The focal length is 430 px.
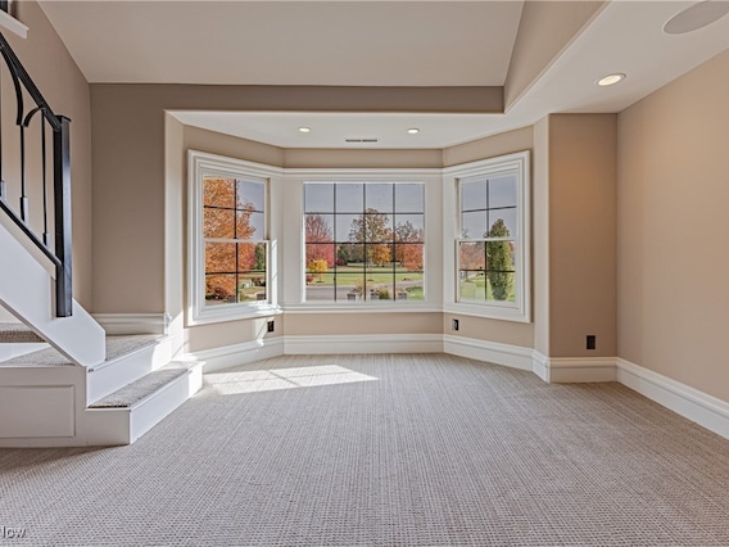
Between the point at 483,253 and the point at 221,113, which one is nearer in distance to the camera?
the point at 221,113

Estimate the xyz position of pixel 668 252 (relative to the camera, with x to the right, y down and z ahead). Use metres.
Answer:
(2.26, -0.16, 3.18)

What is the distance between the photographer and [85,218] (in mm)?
3599

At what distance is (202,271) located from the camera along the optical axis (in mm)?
4148

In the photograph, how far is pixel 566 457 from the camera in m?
2.38

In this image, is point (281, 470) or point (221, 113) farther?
point (221, 113)

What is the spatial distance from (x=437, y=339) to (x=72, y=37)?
4.39m

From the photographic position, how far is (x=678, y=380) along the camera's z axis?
10.1ft

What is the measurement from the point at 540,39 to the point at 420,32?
93 centimetres

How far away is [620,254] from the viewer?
3760 mm

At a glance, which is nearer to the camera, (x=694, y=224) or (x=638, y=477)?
(x=638, y=477)

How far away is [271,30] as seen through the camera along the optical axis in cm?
336

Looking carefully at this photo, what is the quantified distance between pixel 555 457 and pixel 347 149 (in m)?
3.71

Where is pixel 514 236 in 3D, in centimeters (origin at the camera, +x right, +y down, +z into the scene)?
(152, -37, 436)

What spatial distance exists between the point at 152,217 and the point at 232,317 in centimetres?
125

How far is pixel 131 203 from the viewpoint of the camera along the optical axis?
3.71 meters

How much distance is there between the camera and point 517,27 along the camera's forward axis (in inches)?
130

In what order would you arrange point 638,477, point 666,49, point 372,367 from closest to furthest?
point 638,477 → point 666,49 → point 372,367

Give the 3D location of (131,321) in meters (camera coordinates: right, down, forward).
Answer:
(-2.00, 0.41, 3.66)

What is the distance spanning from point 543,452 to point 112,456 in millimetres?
2456

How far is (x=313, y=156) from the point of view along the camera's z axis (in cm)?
488

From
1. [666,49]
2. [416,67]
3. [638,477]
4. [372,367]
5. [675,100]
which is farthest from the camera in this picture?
[372,367]

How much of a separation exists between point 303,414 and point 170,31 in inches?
123
